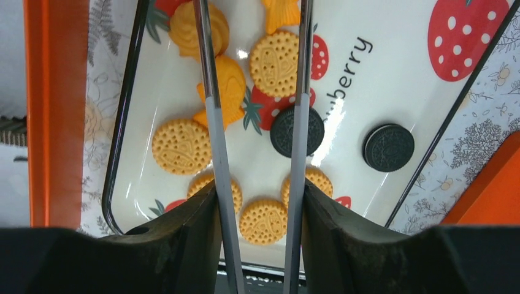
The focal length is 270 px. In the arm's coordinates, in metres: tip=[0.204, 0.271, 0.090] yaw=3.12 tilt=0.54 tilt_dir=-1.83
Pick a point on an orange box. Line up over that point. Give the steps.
Orange box: at (56, 18)
Where the gripper would land: (248, 137)
Offset right in the image ≈ -0.107 m
Offset up in the image ≈ 0.088 m
Image right, in the arm's axes = (cos(yaw), sin(yaw)) = (cos(3.12), sin(3.12)) = (-1.000, 0.022)
Image up, in the arm's axes = (-sin(yaw), cos(yaw)) = (-0.022, -1.000)
Move = offset right · image right + offset up · image up = -0.107 · (-1.000, 0.022) + 0.088 · (-0.022, -1.000) = (0.105, -0.090) m
Goal = tip + move = (0.204, 0.271) + (0.105, -0.090) = (0.309, 0.181) m
Length of the move = √(0.105² + (-0.090)²) = 0.138 m
Lined up before moving (within 0.02 m)? 0.138 ≥ 0.02, so no
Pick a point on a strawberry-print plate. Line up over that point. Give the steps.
Strawberry-print plate: at (400, 49)
Where the gripper would land: (248, 137)
Offset right in the image ≈ 0.129 m
Offset up in the image ≈ 0.071 m
Image right, in the arm's axes = (cos(yaw), sin(yaw)) = (cos(3.12), sin(3.12)) = (-1.000, 0.022)
Image up, in the arm's axes = (-sin(yaw), cos(yaw)) = (-0.022, -1.000)
Move = offset right · image right + offset up · image up = 0.129 · (-1.000, 0.022) + 0.071 · (-0.022, -1.000) = (-0.131, -0.068) m
Goal = tip + move = (0.204, 0.271) + (-0.131, -0.068) = (0.073, 0.203) m
Length of the move = √((-0.131)² + (-0.068)²) = 0.148 m
Lined up before moving (within 0.02 m)? 0.148 ≥ 0.02, so no
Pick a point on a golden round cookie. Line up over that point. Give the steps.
Golden round cookie: at (181, 147)
Where the gripper would land: (248, 137)
Offset right in the image ≈ -0.054 m
Offset up in the image ≈ -0.002 m
Image right, in the arm's axes = (cos(yaw), sin(yaw)) = (cos(3.12), sin(3.12)) = (-1.000, 0.022)
Image up, in the arm's axes = (-sin(yaw), cos(yaw)) = (-0.022, -1.000)
Move = offset right · image right + offset up · image up = -0.054 · (-1.000, 0.022) + (-0.002) · (-0.022, -1.000) = (0.054, 0.001) m
Goal = tip + move = (0.204, 0.271) + (0.054, 0.001) = (0.258, 0.272) m
Length of the move = √(0.054² + 0.001²) = 0.054 m
Lined up before moving (within 0.02 m)? 0.054 ≥ 0.02, so no
